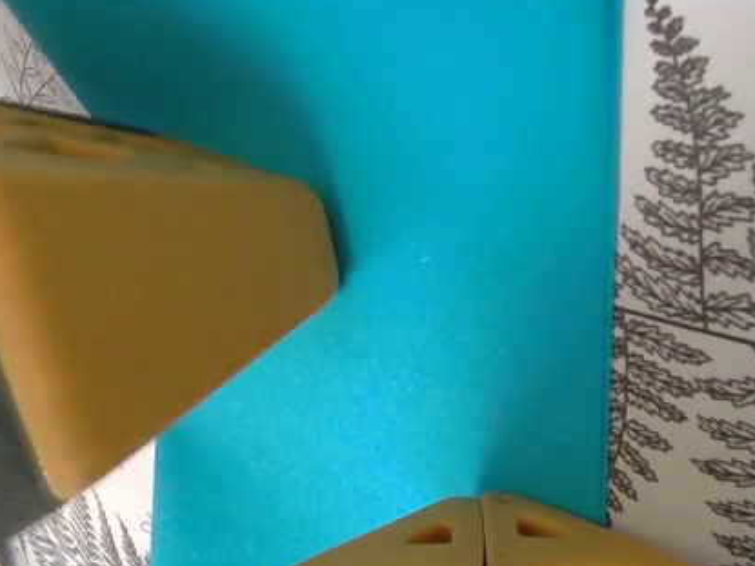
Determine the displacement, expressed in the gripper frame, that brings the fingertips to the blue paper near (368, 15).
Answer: 0.5 in to the left, then 2.5 in up, then 0.5 in forward
